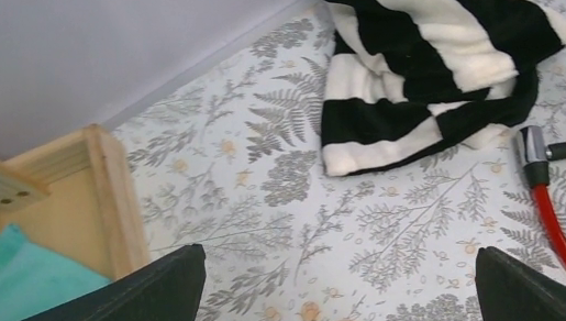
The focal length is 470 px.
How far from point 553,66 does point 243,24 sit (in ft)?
1.199

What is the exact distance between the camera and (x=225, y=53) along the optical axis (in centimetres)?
60.5

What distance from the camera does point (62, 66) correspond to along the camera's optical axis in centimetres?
53.0

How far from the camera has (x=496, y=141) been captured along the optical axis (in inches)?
18.23

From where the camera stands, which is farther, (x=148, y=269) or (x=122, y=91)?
(x=122, y=91)

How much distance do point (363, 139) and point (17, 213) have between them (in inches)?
15.66

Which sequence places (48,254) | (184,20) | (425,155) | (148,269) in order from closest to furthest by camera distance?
(148,269)
(425,155)
(48,254)
(184,20)

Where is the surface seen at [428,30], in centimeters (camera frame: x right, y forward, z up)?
(14.0, 44.8, 12.5)

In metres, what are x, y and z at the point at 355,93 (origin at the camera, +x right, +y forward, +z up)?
(0.079, 0.511, 0.071)

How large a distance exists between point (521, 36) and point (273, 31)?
29.2 cm

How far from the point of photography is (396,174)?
478 mm

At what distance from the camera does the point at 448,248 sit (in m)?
0.431

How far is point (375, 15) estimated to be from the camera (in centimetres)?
49.9

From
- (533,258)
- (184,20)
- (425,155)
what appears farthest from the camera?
(184,20)

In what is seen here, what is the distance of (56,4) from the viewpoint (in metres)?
0.480

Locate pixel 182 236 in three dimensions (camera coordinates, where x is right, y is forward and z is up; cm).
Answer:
(-10.4, 51.3, -8.1)

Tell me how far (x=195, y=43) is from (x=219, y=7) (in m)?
0.053

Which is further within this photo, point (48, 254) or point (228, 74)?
point (228, 74)

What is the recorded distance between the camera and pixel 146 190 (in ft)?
1.801

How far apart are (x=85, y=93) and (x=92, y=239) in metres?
0.163

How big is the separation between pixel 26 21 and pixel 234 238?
0.277 meters

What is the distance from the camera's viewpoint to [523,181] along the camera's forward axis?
1.437 ft

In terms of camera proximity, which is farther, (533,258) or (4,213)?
(4,213)
